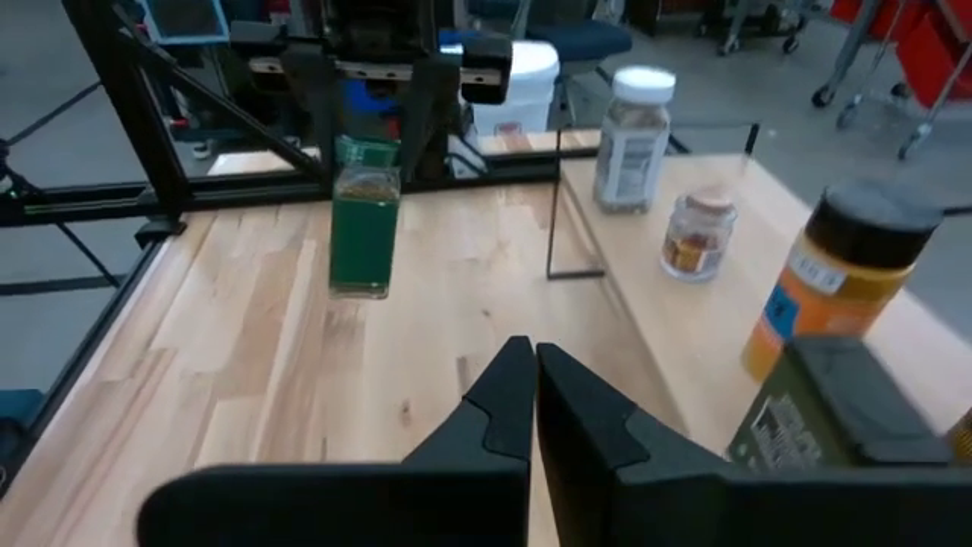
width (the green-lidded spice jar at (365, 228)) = 42 mm.
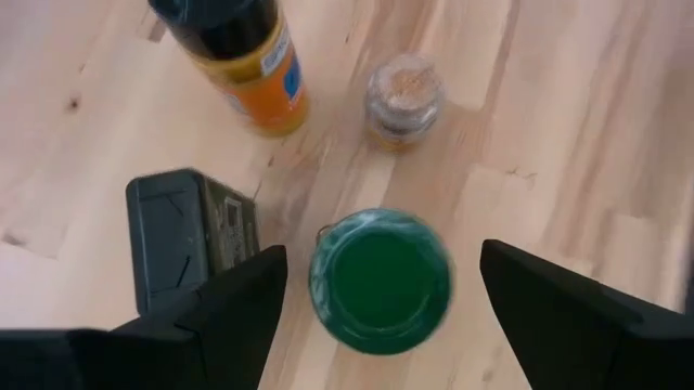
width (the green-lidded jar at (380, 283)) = 45 mm.
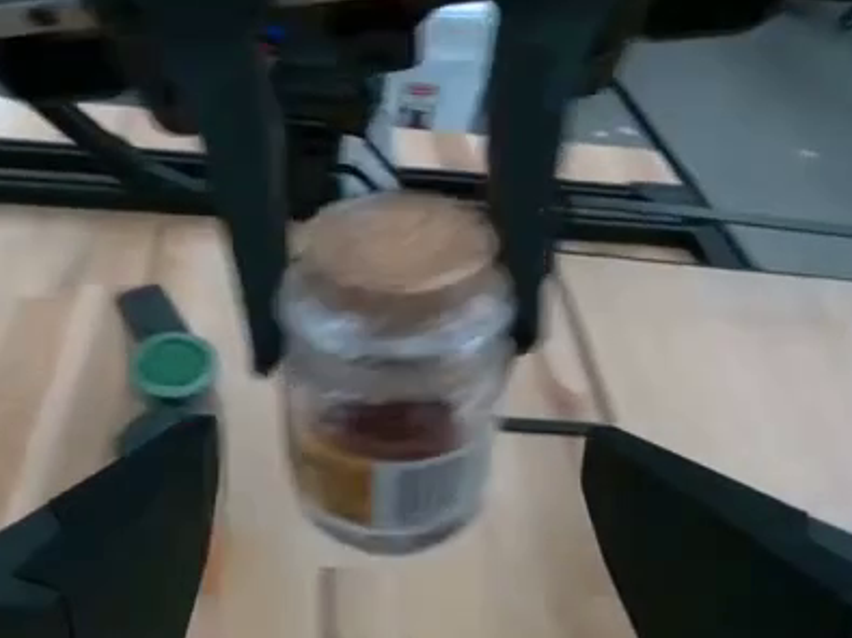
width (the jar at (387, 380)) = 40 mm.
